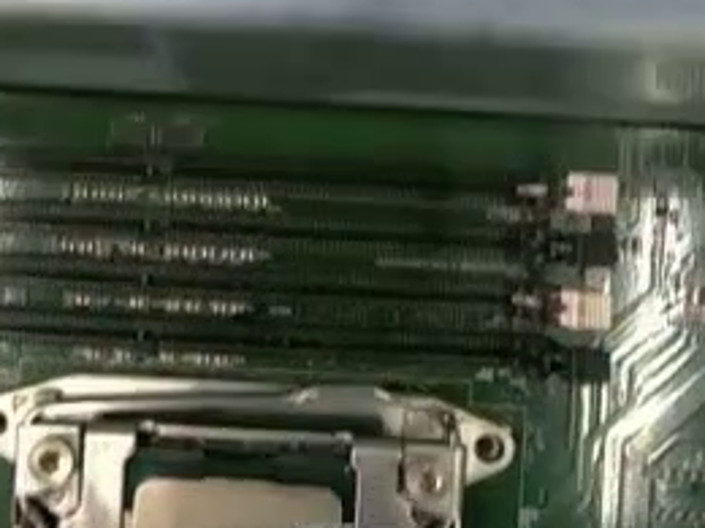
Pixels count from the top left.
Question: How far into the scene is the spot at pixel (x=389, y=120), counting from the camera? I need it in cm. Number only.
Answer: 20.2

Question: Are the camera and the spot at pixel (x=559, y=337) separated by more than 50 centimeters? True or false?
Answer: false

Question: I'm wondering how far the spot at pixel (x=559, y=337) is from the spot at pixel (x=1, y=410). I need it in cm. Number only.
Answer: 10.4

Question: The spot at pixel (x=619, y=404): more than 40 centimeters from the lens or not? True or false?
Answer: false

Question: What's the z-distance of the spot at pixel (x=589, y=266) from the camera? I need it in cm. Number only.
Answer: 19.4

Question: Looking at this photo, what's the depth of the spot at pixel (x=1, y=410)? I need it in cm. Number only.
Answer: 20.1

